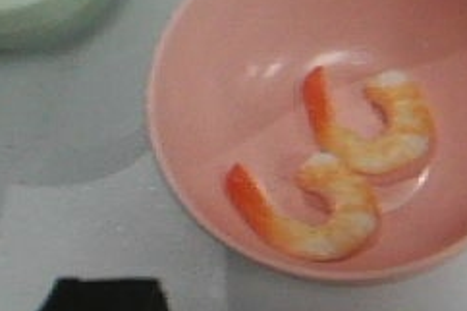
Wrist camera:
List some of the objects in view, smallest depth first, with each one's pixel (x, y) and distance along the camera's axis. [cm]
1. orange shrimp: [352, 221], 33.2 cm
2. orange shrimp: [406, 138], 34.8 cm

